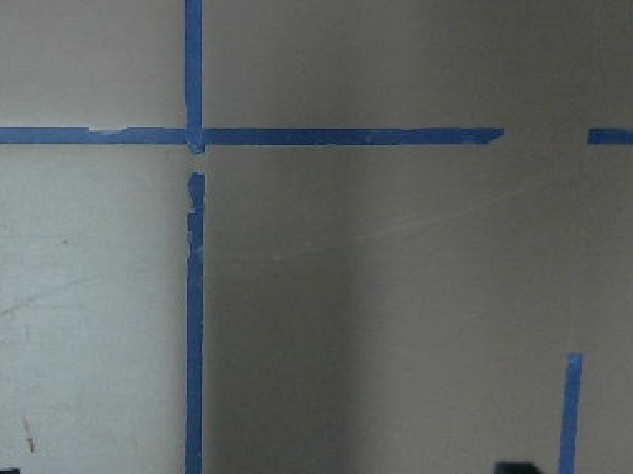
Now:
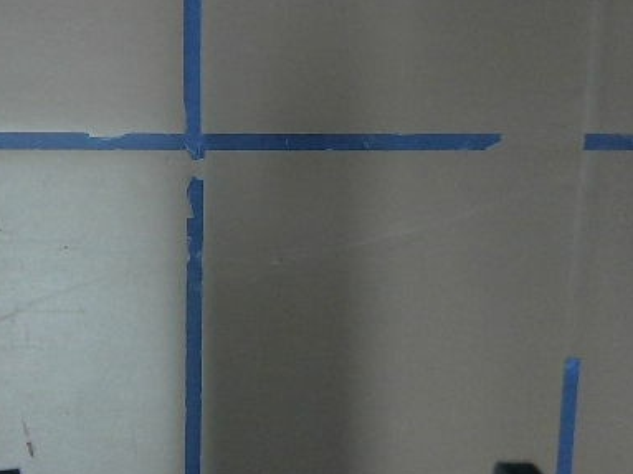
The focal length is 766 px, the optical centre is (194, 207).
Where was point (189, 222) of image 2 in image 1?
[189, 217]
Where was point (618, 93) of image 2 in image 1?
[622, 87]
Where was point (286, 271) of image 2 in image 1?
[287, 267]
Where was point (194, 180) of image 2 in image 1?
[195, 175]
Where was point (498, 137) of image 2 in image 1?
[501, 132]
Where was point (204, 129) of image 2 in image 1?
[204, 124]
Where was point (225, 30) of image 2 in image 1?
[226, 24]
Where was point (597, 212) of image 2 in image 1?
[600, 207]
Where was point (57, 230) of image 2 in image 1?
[57, 225]
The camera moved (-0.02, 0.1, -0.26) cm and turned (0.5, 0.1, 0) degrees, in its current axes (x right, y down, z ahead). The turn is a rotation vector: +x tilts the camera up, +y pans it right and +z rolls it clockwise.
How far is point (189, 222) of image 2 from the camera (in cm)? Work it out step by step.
In image 1: (189, 217)
Lens distortion: small
With the camera's turn undone = (189, 217) rotated by (-0.5, -0.1, 0) degrees = (188, 224)
Parallax in y = 224 - 222 = 2 px, too small to triangulate
Depth ~ 47.1 cm
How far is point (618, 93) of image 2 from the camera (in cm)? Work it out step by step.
In image 1: (622, 87)
Lens distortion: small
With the camera's turn undone = (622, 87) rotated by (-0.5, -0.1, 0) degrees = (620, 94)
Parallax in x = 620 - 618 = 2 px, too small to triangulate
Depth ~ 46.5 cm
